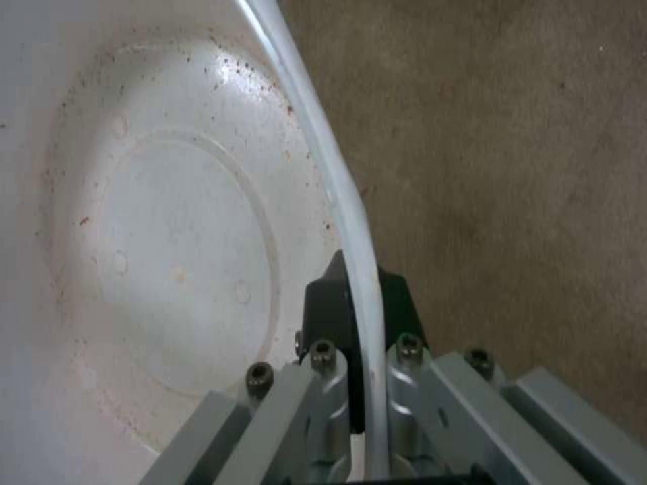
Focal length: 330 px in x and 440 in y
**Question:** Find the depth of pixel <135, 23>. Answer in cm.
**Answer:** About 17.0cm

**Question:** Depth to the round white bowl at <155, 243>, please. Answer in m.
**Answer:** About 0.195m

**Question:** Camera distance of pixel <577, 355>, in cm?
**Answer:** About 61.4cm

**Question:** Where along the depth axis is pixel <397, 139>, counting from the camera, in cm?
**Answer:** About 66.8cm

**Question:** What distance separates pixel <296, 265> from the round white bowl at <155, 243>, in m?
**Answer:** About 0.087m

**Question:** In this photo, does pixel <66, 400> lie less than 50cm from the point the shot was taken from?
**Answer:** Yes

